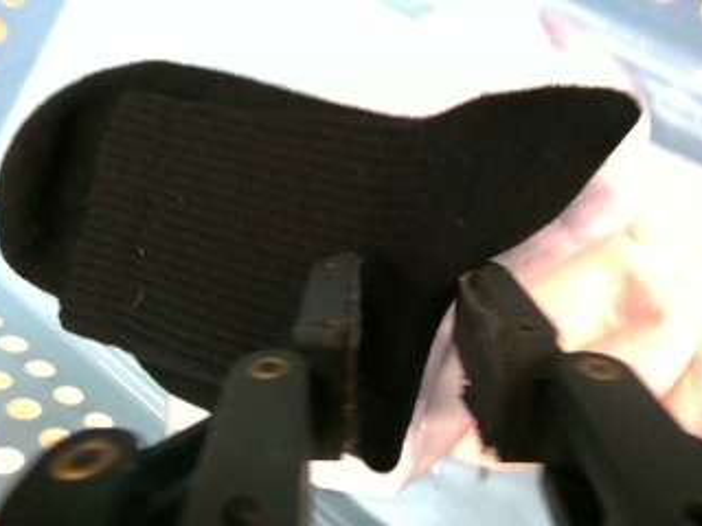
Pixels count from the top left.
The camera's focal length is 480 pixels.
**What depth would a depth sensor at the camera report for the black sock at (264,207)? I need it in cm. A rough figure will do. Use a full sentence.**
From where the picture was taken, the black sock at (264,207) is about 11 cm away.

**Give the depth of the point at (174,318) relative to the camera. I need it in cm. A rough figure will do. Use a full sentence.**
The point at (174,318) is at a depth of 11 cm.

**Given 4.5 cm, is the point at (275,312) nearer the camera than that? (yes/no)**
No.

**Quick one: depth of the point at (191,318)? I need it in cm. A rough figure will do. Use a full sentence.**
Looking through the camera, the point at (191,318) is about 11 cm away.

